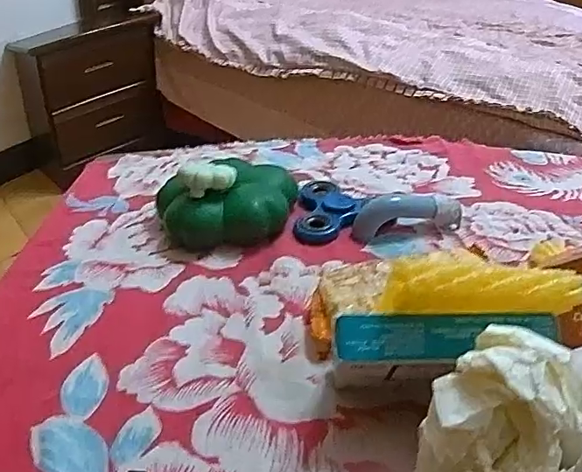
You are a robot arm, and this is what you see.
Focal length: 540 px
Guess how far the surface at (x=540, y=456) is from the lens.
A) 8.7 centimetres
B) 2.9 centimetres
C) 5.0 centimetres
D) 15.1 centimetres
D) 15.1 centimetres
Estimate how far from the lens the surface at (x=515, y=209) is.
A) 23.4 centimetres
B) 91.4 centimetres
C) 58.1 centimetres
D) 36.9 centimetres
D) 36.9 centimetres
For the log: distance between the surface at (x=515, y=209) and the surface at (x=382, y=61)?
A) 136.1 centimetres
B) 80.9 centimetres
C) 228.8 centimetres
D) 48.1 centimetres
B) 80.9 centimetres
